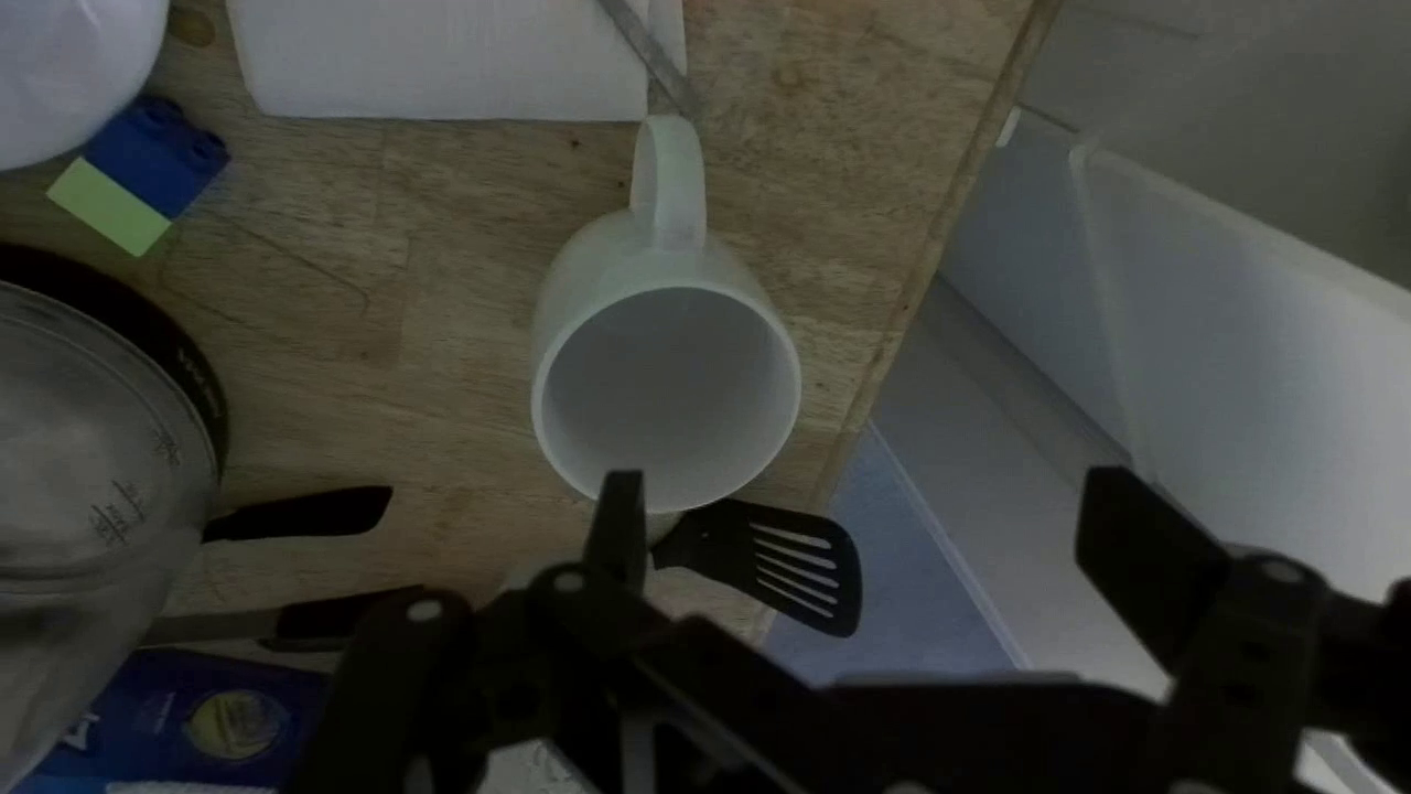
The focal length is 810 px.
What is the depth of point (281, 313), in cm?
34.1
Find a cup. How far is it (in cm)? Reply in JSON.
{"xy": [669, 385], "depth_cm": 33.0}
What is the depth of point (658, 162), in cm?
25.9
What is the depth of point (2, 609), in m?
0.335
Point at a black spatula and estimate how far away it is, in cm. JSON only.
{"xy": [773, 551], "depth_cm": 42.9}
